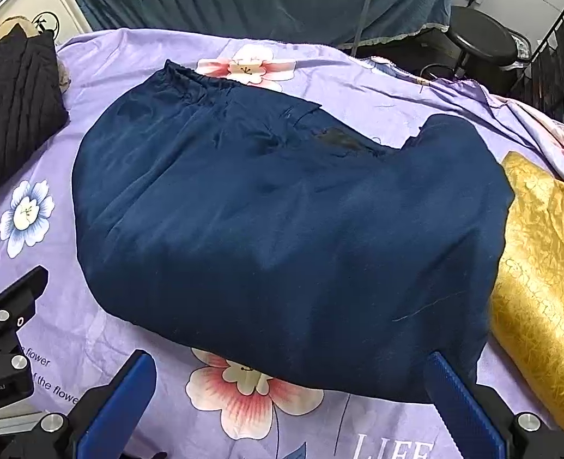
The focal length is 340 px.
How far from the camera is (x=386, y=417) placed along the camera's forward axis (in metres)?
0.335

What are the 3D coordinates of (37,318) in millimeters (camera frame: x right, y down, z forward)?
(-364, 123, 388)

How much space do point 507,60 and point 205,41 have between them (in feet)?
3.237

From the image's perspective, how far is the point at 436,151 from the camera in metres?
0.140

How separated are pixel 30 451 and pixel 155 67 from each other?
2.009 feet

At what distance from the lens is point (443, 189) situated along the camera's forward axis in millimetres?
123

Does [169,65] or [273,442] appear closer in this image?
[273,442]

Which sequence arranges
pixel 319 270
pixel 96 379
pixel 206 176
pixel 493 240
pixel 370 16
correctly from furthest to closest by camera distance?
1. pixel 370 16
2. pixel 96 379
3. pixel 206 176
4. pixel 319 270
5. pixel 493 240

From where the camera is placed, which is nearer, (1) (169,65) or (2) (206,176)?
(2) (206,176)

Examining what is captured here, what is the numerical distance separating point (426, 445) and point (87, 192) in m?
0.497

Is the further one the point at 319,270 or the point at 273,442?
the point at 273,442

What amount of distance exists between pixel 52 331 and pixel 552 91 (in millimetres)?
1431

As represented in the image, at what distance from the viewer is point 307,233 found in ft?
0.450

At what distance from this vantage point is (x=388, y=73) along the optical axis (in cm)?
52.7

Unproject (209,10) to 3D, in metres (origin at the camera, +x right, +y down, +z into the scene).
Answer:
(-0.258, -0.784, 0.993)

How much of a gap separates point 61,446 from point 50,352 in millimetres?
428

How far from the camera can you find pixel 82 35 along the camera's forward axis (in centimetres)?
59.2

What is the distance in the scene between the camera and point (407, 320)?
4.78 inches

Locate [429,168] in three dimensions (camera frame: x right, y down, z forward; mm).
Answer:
(63, -27, 133)

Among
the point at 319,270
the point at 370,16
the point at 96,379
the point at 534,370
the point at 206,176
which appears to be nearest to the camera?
the point at 319,270

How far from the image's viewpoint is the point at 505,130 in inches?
17.61

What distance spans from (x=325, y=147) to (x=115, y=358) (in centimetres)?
35.7

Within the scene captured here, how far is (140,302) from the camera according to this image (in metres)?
0.204
